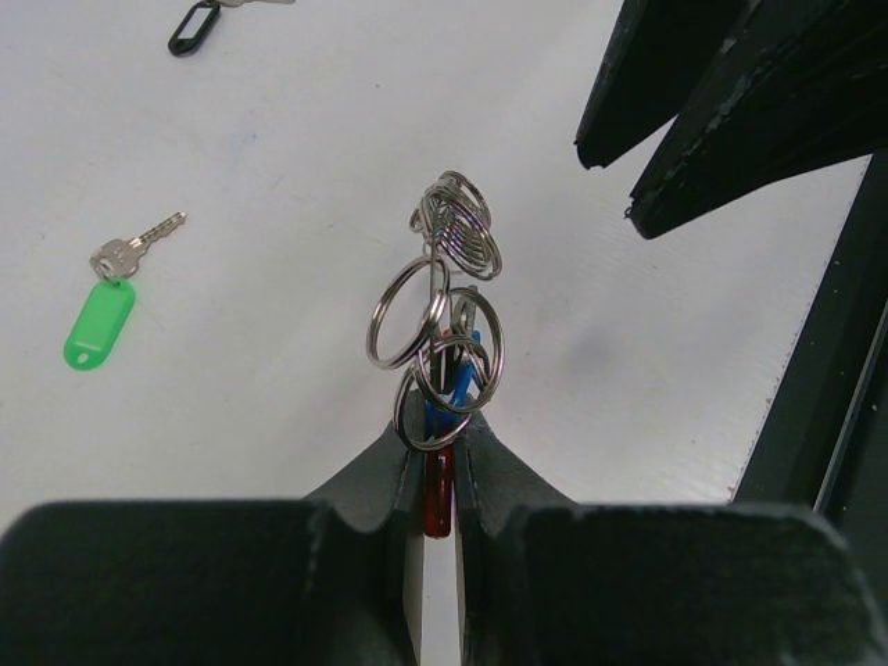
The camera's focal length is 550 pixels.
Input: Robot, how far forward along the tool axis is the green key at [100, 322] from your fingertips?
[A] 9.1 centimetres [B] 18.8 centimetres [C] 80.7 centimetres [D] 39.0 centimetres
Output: A
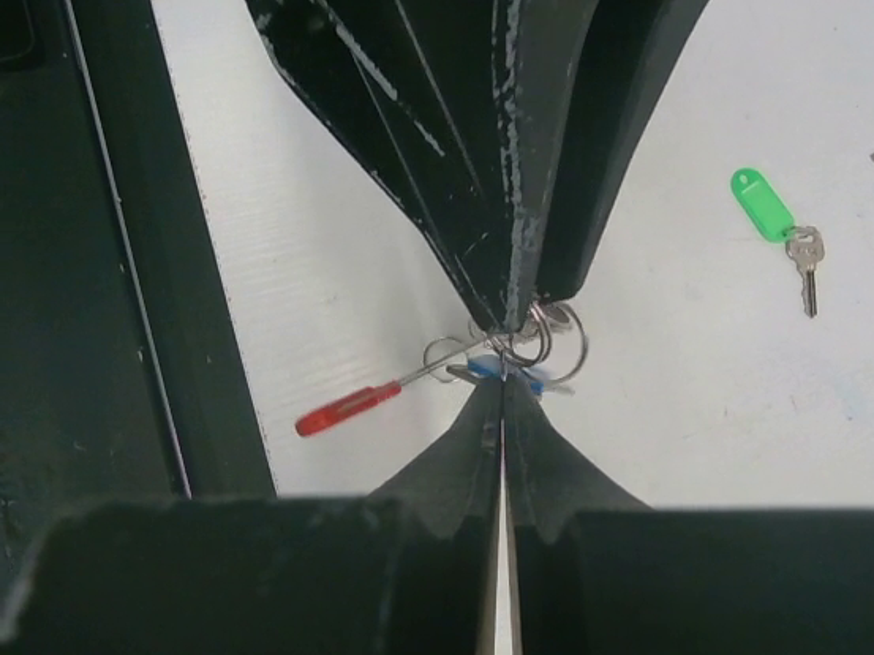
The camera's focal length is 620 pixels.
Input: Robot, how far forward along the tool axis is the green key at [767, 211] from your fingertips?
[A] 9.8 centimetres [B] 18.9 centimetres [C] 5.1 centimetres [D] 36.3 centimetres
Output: B
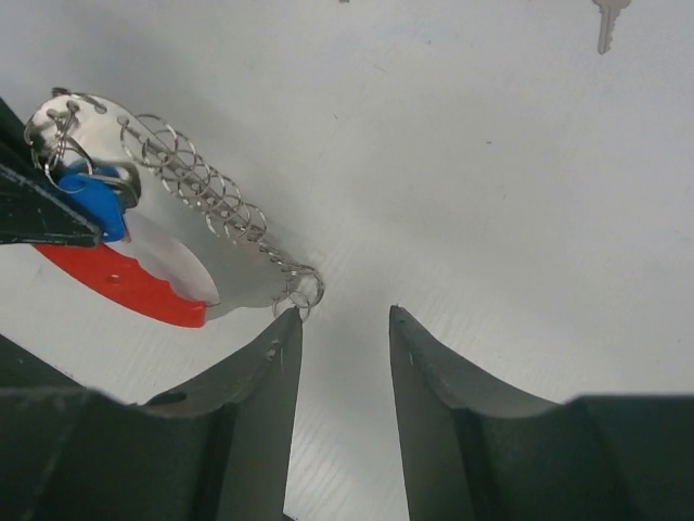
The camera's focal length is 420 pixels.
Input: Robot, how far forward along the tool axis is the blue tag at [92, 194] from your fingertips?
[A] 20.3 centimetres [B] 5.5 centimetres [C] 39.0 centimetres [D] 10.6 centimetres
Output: B
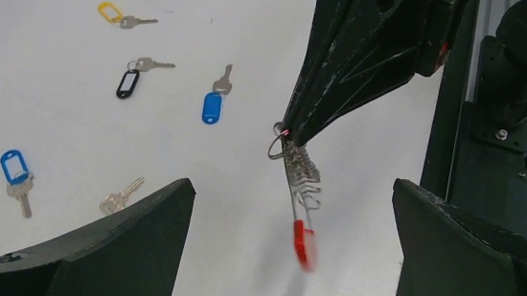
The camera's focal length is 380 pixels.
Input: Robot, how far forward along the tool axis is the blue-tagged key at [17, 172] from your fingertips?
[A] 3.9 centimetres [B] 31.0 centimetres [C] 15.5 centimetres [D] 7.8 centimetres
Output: C
